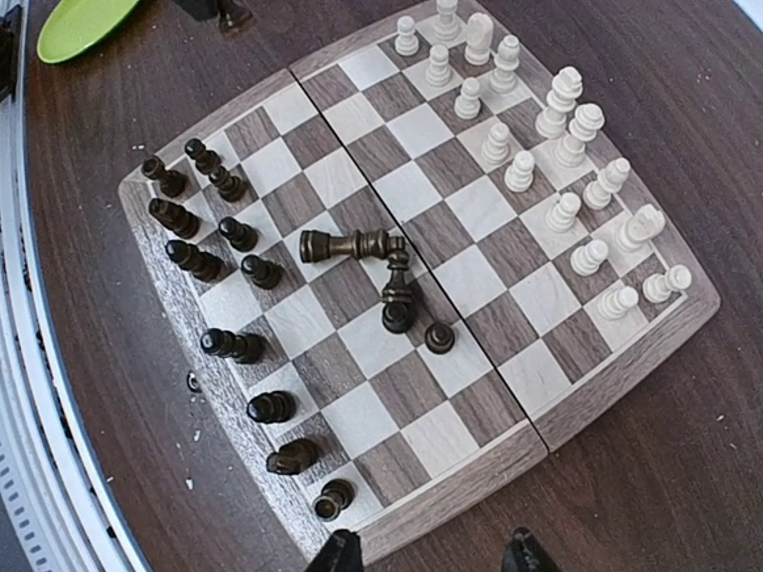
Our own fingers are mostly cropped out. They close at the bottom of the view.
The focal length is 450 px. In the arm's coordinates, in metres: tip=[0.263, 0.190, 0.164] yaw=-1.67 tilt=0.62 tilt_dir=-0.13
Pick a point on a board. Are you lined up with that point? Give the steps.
Board: at (345, 143)
Spot straight below the gripper: (426, 469)
Gap right in the picture ≈ -0.044 m
Gap up in the picture ≈ 0.183 m
Picture right, in the arm's axes = (cos(yaw), sin(yaw)) = (cos(-1.67), sin(-1.67)) = (-0.099, -0.995)
Picture up, in the arm's axes = (-sin(yaw), cos(yaw)) = (0.995, -0.099)
Move = gap right × picture right + gap up × picture up = -0.044 × (-0.099, -0.995) + 0.183 × (0.995, -0.099) = (0.186, 0.026) m
New position = tip + move = (0.263, 0.190) + (0.186, 0.026) = (0.449, 0.216) m
Distance to move = √(0.186² + 0.026²) = 0.188 m
Lined up (within 0.02 m)? 0.188 ≥ 0.02, so no
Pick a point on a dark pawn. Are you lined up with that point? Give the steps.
Dark pawn: at (205, 266)
Spot straight below the gripper: (426, 469)
Gap right in the picture ≈ -0.120 m
Gap up in the picture ≈ 0.107 m
Picture right, in the arm's axes = (cos(yaw), sin(yaw)) = (cos(-1.67), sin(-1.67)) = (-0.099, -0.995)
Picture up, in the arm's axes = (-sin(yaw), cos(yaw)) = (0.995, -0.099)
Move = gap right × picture right + gap up × picture up = -0.120 × (-0.099, -0.995) + 0.107 × (0.995, -0.099) = (0.118, 0.109) m
New position = tip + move = (0.263, 0.190) + (0.118, 0.109) = (0.381, 0.299) m
Distance to move = √(0.118² + 0.109²) = 0.161 m
Lined up (within 0.02 m)? 0.161 ≥ 0.02, so no
